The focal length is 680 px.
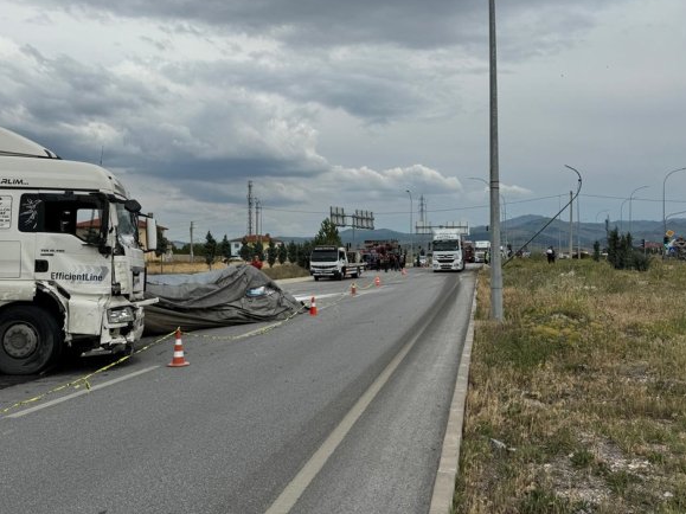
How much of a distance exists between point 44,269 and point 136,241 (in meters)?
1.95

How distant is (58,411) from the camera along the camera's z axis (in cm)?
754

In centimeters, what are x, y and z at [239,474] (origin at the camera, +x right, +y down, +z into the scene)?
(-80, 169, 535)

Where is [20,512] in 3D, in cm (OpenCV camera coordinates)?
(-215, 170, 457)

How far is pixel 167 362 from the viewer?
1099 cm

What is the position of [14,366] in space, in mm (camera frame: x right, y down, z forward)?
(-4745, 1584, 9823)

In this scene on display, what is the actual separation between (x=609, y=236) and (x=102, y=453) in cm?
5828

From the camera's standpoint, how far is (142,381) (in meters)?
9.37

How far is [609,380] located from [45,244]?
803cm

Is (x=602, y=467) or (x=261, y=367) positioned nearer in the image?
(x=602, y=467)

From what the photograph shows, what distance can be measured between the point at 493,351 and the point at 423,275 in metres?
41.9

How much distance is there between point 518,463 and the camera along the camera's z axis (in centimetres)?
545

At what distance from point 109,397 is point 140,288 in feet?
11.5

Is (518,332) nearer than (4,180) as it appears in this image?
No

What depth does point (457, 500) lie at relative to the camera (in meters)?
4.64

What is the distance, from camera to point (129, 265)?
1083 centimetres

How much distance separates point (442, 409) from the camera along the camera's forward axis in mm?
7697

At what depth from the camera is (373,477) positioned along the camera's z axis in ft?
17.5

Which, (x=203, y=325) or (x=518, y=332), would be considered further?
(x=203, y=325)

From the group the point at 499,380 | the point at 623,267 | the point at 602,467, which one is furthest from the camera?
the point at 623,267

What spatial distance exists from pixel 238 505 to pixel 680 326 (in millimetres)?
11613

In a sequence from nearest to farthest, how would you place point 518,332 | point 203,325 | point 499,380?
point 499,380, point 518,332, point 203,325

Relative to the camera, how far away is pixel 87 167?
10.3 m
